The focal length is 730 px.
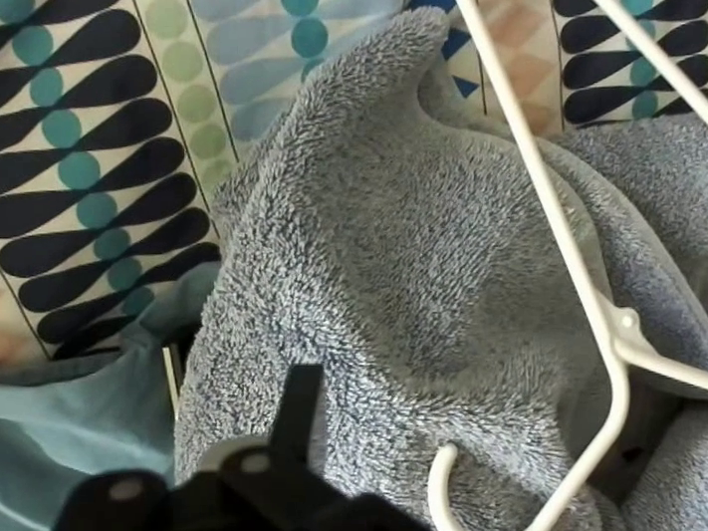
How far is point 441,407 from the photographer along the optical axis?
0.263 meters

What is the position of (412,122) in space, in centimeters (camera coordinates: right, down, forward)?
(2.5, -6.1, 31.1)

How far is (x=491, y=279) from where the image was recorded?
0.291 m

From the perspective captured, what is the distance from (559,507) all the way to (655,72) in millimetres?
219

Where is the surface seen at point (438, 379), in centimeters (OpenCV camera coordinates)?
(3.2, 4.3, 27.1)

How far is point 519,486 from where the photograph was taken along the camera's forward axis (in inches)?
10.67

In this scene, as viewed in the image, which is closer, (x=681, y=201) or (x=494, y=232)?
(x=494, y=232)

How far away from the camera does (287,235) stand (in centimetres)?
27.9

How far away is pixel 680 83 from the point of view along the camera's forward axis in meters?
0.342

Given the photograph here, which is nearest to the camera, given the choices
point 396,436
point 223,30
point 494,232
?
point 396,436

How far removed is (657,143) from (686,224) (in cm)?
4.2

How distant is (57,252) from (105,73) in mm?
82

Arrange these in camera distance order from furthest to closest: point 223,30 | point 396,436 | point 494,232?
point 223,30, point 494,232, point 396,436

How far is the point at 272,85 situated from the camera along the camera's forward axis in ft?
1.136

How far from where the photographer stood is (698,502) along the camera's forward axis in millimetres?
355

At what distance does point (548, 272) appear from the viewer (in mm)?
306

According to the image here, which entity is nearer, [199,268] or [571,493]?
[571,493]

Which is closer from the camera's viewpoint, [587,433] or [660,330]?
[587,433]

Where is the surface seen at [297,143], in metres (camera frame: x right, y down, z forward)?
(-0.022, -0.047, 0.289)

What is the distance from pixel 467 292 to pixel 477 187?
0.049m

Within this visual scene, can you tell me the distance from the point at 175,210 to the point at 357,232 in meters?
0.101

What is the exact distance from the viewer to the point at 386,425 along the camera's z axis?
0.859ft

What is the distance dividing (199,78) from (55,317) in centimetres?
12.7
